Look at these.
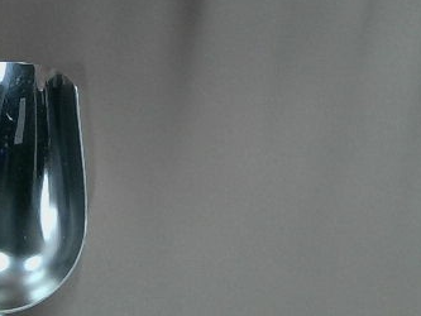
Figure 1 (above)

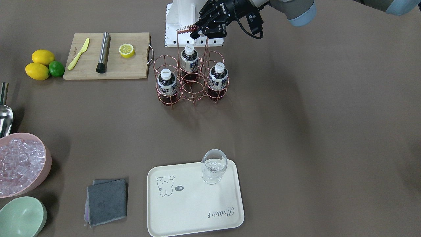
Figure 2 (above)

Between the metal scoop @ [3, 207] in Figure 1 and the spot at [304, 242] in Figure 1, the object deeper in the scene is the spot at [304, 242] in Figure 1.
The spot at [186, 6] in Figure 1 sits 369 mm from the camera.
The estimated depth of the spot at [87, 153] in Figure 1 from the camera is 363 mm.
